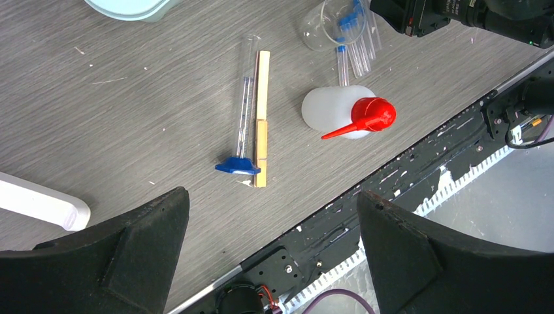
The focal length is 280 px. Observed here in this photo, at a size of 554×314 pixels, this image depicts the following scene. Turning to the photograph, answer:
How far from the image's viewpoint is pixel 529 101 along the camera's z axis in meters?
0.480

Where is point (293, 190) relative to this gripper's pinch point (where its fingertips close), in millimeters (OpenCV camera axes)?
(26, 28, 264)

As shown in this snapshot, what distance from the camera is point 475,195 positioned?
0.521 metres

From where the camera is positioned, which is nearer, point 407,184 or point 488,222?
point 407,184

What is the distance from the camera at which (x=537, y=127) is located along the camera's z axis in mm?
534

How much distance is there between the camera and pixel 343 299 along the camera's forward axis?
18.95 inches

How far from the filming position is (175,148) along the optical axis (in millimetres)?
354

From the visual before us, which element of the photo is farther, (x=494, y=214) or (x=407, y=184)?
(x=494, y=214)

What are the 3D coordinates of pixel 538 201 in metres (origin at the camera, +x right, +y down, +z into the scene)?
(0.542, 0.089, 0.578)

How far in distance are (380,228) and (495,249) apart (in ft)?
0.157

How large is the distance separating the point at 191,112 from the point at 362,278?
387 mm

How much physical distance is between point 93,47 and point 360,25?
13.12 inches

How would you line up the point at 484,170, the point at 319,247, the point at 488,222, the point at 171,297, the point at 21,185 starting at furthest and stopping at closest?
the point at 488,222
the point at 484,170
the point at 319,247
the point at 171,297
the point at 21,185

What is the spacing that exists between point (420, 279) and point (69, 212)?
1.180 ft

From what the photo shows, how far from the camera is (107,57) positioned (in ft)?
1.026

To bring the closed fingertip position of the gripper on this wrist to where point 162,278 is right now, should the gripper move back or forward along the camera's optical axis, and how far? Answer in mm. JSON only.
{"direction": "back", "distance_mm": 35}

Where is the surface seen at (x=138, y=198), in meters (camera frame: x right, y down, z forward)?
(-0.174, 0.050, 0.353)

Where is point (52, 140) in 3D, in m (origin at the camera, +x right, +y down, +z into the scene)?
(-0.252, -0.020, 0.314)

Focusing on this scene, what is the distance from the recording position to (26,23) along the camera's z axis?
0.286 metres

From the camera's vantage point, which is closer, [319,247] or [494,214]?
[319,247]

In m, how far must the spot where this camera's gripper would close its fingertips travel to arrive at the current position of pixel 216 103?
0.236

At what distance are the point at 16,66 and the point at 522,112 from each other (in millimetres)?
740

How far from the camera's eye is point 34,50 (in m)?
0.292

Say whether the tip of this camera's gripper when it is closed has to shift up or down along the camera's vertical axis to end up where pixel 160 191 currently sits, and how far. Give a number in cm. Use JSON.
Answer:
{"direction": "down", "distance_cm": 2.4}

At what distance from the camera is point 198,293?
40.5 cm

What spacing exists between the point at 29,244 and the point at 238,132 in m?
0.279

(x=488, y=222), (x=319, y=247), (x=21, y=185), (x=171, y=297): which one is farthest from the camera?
(x=488, y=222)
